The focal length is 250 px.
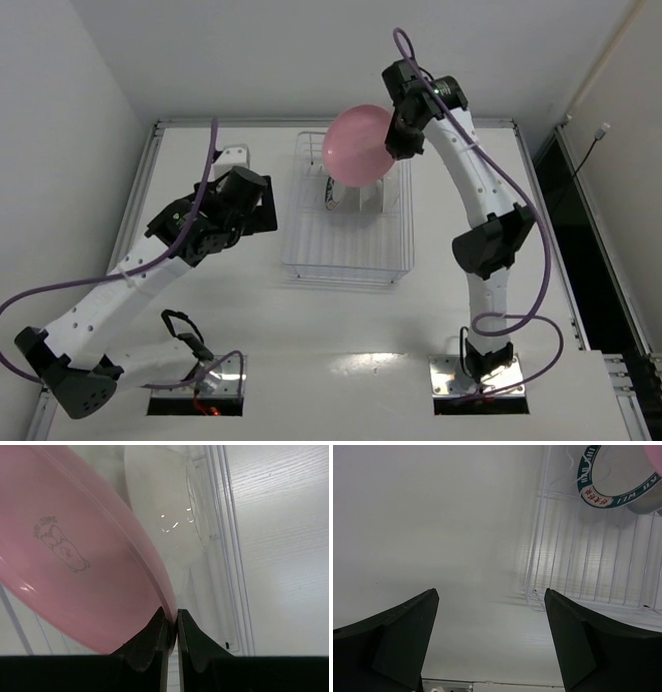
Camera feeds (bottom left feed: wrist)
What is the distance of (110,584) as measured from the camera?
0.591 ft

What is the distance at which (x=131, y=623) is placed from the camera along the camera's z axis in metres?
0.195

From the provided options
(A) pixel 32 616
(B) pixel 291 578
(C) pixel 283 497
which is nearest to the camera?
(C) pixel 283 497

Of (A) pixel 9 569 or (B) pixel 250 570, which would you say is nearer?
(A) pixel 9 569

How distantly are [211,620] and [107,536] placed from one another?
1.004 ft

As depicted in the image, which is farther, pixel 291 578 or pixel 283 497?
pixel 291 578

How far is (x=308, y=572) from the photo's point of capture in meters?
0.365

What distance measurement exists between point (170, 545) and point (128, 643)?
14.1 cm

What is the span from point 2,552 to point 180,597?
0.859ft

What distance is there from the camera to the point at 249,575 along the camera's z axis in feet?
1.250

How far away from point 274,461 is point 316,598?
214 millimetres

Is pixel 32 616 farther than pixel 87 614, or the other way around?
pixel 32 616

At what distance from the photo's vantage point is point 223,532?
36.8 centimetres

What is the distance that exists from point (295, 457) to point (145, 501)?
24.0 centimetres

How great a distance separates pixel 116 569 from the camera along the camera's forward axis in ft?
0.544

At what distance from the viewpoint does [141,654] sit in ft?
0.260

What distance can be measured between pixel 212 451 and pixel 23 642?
0.483 m

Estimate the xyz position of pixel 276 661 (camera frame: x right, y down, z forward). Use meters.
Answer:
(0.015, 0.013, 0.033)

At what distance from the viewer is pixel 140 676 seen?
0.172 feet

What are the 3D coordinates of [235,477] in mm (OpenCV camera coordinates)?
(98, -125, 343)

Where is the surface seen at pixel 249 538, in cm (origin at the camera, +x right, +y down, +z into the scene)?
(12.5, -4.5, 36.4)

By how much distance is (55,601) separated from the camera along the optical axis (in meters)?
0.229

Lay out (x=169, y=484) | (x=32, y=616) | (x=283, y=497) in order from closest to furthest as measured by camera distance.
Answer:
(x=169, y=484) < (x=283, y=497) < (x=32, y=616)
